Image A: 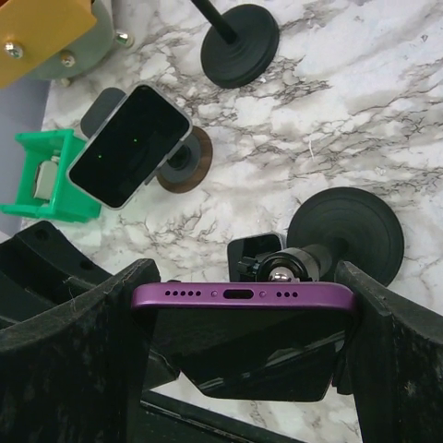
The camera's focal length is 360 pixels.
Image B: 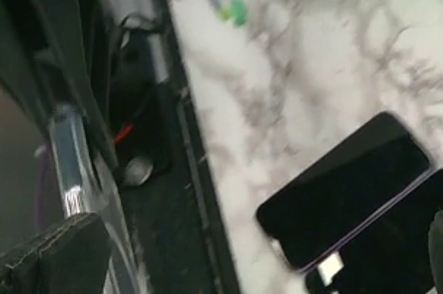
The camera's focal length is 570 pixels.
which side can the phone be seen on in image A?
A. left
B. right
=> A.
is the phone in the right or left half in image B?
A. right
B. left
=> A.
